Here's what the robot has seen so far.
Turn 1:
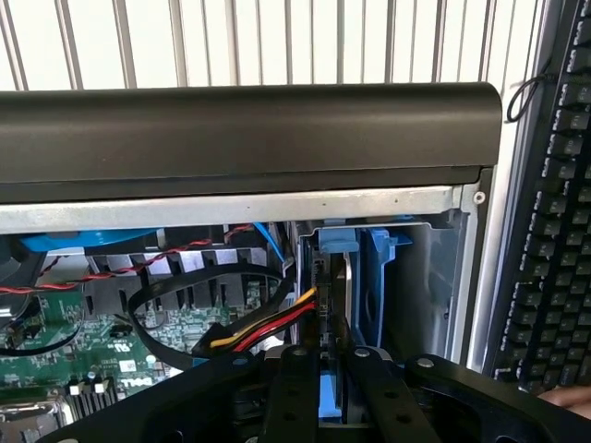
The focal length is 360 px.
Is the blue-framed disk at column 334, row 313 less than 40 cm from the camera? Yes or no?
Yes
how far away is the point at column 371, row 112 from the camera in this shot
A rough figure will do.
Approx. 13 cm
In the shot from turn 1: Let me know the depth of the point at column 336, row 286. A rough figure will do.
Approx. 17 cm
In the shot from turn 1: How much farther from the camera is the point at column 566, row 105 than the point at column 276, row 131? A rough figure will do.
Approx. 15 cm
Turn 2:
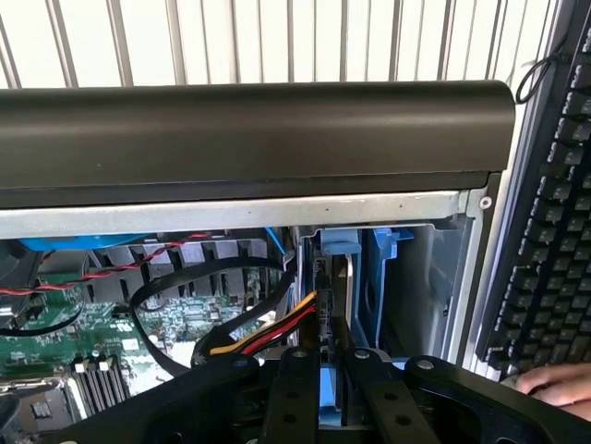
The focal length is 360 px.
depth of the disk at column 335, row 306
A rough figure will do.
Approx. 18 cm
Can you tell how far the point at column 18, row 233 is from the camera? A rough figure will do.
Approx. 13 cm
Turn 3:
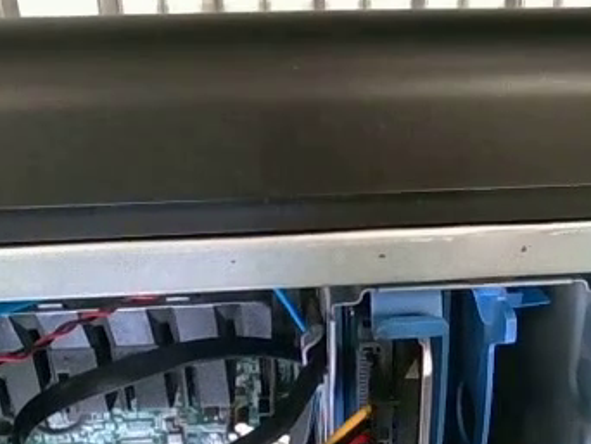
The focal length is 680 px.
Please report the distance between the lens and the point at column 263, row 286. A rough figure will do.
Approx. 13 cm
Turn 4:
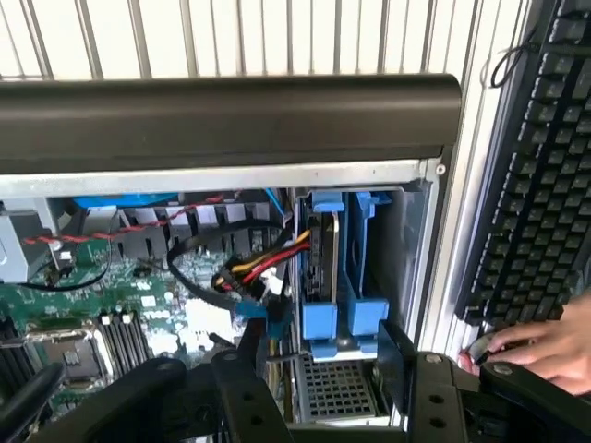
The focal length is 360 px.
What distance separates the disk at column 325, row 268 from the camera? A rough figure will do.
Approx. 22 cm
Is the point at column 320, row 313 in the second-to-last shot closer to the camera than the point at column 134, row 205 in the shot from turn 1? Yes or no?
No
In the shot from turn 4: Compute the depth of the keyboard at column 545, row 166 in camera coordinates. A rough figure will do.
Approx. 34 cm
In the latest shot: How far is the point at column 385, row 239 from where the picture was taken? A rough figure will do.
Approx. 27 cm
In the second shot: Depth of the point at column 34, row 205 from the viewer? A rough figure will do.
Approx. 13 cm
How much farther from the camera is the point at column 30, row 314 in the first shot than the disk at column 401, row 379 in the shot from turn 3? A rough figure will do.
13 cm
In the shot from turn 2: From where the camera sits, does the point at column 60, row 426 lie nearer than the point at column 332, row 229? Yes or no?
No
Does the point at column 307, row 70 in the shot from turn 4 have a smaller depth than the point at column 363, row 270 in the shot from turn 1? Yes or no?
No
